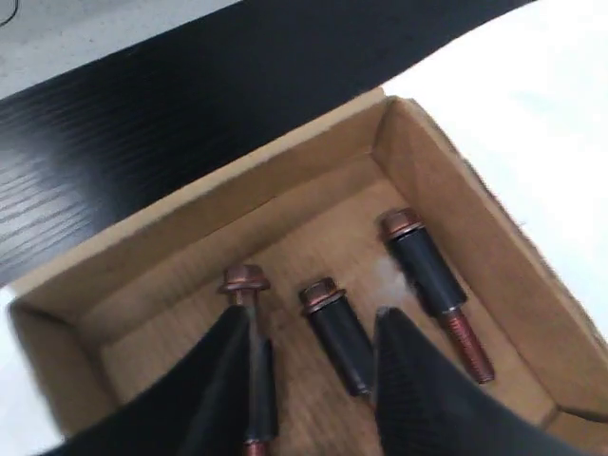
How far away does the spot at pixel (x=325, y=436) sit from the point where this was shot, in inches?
7.1 in

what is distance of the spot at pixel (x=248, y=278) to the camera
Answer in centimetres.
18.4 cm

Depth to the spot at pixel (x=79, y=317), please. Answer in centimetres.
18.1 cm

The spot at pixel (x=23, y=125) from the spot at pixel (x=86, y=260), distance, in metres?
0.088 m

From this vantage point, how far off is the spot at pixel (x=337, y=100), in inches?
9.1 in

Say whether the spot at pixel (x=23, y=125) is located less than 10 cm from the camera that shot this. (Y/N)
N

